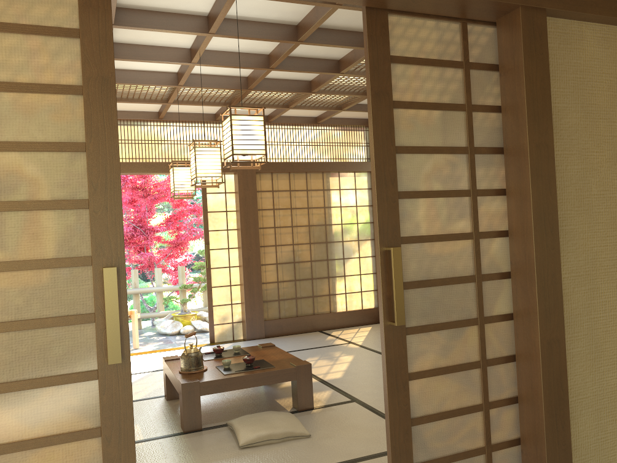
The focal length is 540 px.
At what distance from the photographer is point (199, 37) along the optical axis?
4387 mm

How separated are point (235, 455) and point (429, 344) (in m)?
1.79

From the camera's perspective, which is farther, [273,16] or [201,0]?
[273,16]

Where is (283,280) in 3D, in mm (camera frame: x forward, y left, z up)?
(7502, 343, -668)

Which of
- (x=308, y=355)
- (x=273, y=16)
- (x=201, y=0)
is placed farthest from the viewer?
(x=308, y=355)

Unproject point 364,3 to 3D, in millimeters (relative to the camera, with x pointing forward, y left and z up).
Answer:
(2084, -215, 870)

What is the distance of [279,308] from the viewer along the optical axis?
7.46 metres

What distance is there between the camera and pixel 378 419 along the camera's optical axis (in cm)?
390

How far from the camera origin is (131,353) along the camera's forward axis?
267 inches

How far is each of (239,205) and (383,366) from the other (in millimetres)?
5280

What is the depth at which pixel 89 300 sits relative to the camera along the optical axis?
172 centimetres

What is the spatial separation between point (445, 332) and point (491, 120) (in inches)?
36.6

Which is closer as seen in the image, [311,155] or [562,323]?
[562,323]

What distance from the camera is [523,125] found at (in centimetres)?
221

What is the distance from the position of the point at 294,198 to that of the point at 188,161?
233 centimetres

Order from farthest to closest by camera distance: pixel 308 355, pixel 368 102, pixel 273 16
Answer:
pixel 308 355, pixel 273 16, pixel 368 102

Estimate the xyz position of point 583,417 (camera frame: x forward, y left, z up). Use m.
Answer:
(2.33, -1.18, -0.80)

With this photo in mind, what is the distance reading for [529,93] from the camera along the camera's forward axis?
7.22ft

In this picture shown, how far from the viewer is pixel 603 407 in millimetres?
2381

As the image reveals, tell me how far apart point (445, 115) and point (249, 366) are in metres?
2.72

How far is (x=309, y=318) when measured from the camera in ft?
24.9

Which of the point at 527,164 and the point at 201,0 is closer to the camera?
the point at 527,164

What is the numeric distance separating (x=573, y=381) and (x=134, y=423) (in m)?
3.14
